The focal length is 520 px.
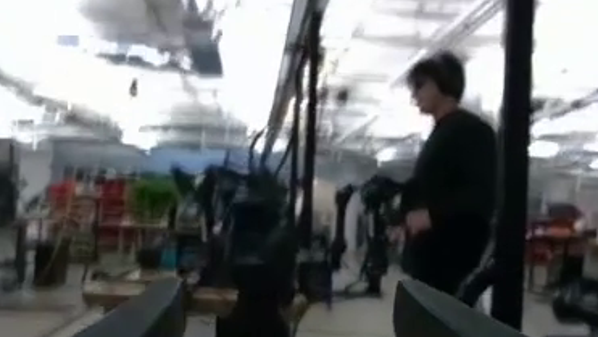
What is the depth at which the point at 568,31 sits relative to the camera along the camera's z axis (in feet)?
14.529

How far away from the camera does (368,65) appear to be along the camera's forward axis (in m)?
5.123

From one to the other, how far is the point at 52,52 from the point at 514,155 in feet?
16.823

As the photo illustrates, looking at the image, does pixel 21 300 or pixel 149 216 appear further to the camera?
pixel 21 300

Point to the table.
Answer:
(200, 300)

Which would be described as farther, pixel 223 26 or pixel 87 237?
pixel 87 237

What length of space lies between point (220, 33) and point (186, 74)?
0.727m

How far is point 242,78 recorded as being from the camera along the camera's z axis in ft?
17.322

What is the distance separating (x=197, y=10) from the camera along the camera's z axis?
434.4 centimetres

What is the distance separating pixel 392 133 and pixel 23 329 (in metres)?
3.777

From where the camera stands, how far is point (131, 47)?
5.005m

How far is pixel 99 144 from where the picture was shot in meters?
5.157

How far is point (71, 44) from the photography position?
4935mm

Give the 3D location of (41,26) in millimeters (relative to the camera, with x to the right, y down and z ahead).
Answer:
(-2349, -1291, 4659)

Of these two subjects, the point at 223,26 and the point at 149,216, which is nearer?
the point at 149,216

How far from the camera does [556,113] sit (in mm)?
4932

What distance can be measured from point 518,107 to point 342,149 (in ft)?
14.245

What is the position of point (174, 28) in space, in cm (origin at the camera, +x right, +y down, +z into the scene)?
(-112.7, -125.6, 473.6)
